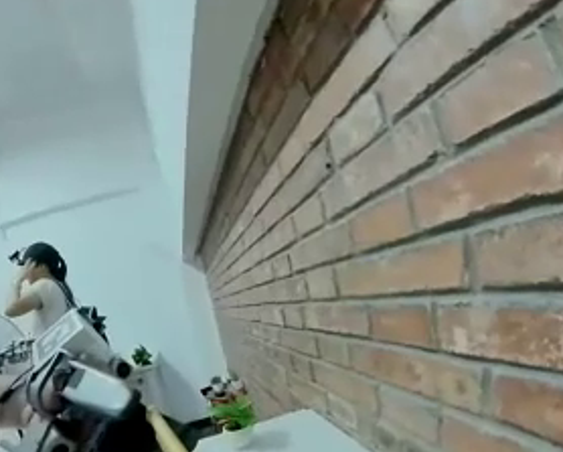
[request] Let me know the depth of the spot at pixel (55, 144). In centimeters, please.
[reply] Maybe 228.0 cm.
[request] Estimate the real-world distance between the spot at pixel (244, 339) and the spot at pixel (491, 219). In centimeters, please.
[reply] About 120.0 cm, straight-line.
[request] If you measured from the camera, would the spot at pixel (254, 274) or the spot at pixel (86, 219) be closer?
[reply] The spot at pixel (254, 274).
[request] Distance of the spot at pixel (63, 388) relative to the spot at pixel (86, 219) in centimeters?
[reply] Somewhere around 243.7 cm.
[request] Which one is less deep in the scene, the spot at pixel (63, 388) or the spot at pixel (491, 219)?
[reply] the spot at pixel (63, 388)
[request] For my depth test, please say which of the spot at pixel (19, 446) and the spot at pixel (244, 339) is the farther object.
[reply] I'd go with the spot at pixel (244, 339).
